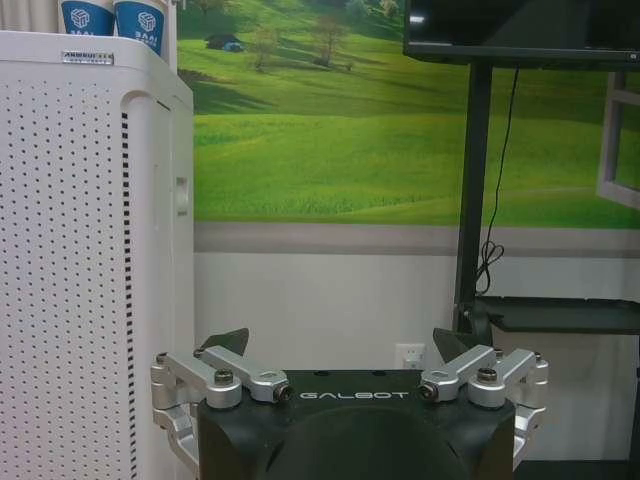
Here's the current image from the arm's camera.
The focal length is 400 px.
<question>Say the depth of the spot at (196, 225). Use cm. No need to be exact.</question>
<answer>roughly 107 centimeters</answer>
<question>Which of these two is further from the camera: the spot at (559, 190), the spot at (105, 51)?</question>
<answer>the spot at (559, 190)</answer>
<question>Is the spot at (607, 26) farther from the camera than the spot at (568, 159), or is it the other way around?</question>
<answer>the spot at (568, 159)</answer>
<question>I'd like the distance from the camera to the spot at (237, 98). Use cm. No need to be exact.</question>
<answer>roughly 103 centimeters</answer>
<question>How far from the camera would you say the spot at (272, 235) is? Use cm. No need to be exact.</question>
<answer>roughly 108 centimeters</answer>
